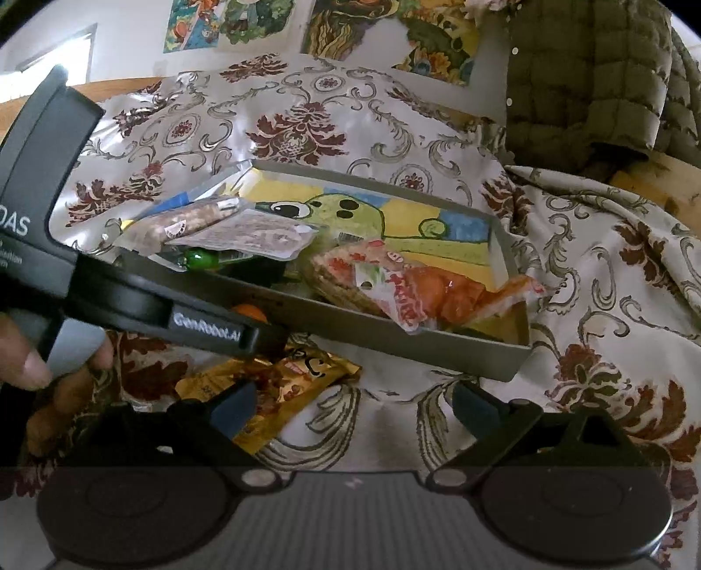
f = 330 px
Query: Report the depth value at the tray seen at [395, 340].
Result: 21.0 cm
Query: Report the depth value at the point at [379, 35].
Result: 73.3 cm
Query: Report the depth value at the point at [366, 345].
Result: 21.9 cm
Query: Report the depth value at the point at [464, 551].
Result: 3.6 cm
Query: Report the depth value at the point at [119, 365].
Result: 15.9 cm
